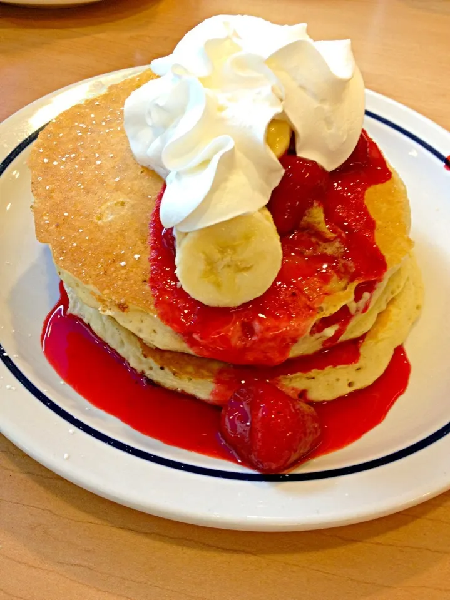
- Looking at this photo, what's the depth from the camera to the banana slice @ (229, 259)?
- ~10.6in
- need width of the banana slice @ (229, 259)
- ~1.3in
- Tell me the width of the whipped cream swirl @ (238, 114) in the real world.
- ~3.0in
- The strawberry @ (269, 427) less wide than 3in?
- yep
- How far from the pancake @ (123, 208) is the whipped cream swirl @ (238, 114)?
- ~2.1in
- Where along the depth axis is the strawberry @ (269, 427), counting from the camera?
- ~10.6in
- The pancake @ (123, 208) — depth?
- ~11.7in
